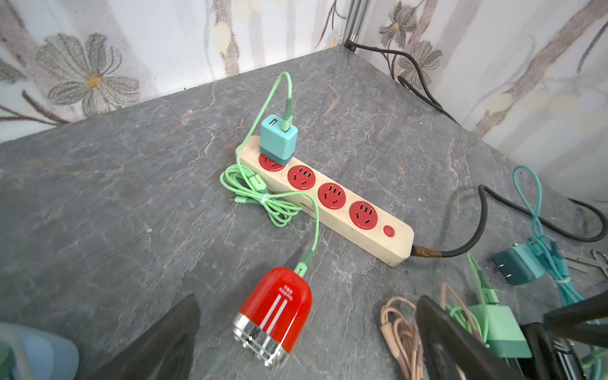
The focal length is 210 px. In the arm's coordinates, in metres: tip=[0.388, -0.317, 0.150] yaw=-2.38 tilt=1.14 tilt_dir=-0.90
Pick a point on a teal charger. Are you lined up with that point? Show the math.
Teal charger: pixel (277, 140)
Where the gripper would land, going straight down: (283, 333)
Offset right in the picture ≈ -0.023 m
Offset up in the picture ≈ 0.171 m
Picture right, in the arm's axes = (cos(yaw), sin(yaw)) = (cos(-2.38), sin(-2.38)) = (-0.724, -0.690)
Picture up, in the arm's axes = (-sin(yaw), cos(yaw)) = (0.690, -0.724)
Move = offset right · picture right + offset up · picture up = -0.023 · (-0.724, -0.690) + 0.171 · (0.690, -0.724) = (0.135, -0.108) m
Goal = tip + move = (0.388, -0.317) + (0.135, -0.108) = (0.523, -0.425) m
Distance to move = √(0.135² + (-0.108)²) = 0.173 m
Lined up (within 0.02 m)? 0.173 ≥ 0.02, so no
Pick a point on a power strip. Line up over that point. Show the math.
Power strip: pixel (398, 244)
Where the gripper would land, going straight down: (283, 333)
Offset right in the picture ≈ 0.128 m
Offset up in the picture ≈ 0.085 m
Picture right, in the arm's axes = (cos(yaw), sin(yaw)) = (cos(-2.38), sin(-2.38)) = (-0.724, -0.690)
Picture up, in the arm's axes = (-sin(yaw), cos(yaw)) = (0.690, -0.724)
Move = offset right · picture right + offset up · picture up = 0.128 · (-0.724, -0.690) + 0.085 · (0.690, -0.724) = (-0.034, -0.150) m
Goal = tip + move = (0.388, -0.317) + (-0.034, -0.150) = (0.354, -0.467) m
Distance to move = √((-0.034)² + (-0.150)²) = 0.154 m
Lined up before the move (within 0.02 m)? 0.154 ≥ 0.02, so no
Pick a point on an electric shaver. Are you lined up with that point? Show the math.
Electric shaver: pixel (276, 315)
Where the gripper would land, going straight down: (283, 333)
Offset right in the picture ≈ -0.007 m
Offset up in the picture ≈ 0.012 m
Picture right, in the arm's axes = (cos(yaw), sin(yaw)) = (cos(-2.38), sin(-2.38)) = (-0.724, -0.690)
Picture up, in the arm's axes = (-sin(yaw), cos(yaw)) = (0.690, -0.724)
Move = offset right · picture right + offset up · picture up = -0.007 · (-0.724, -0.690) + 0.012 · (0.690, -0.724) = (0.013, -0.004) m
Goal = tip + move = (0.388, -0.317) + (0.013, -0.004) = (0.401, -0.321) m
Distance to move = √(0.013² + (-0.004)²) = 0.014 m
Lined up (within 0.02 m)? 0.014 < 0.02, so yes
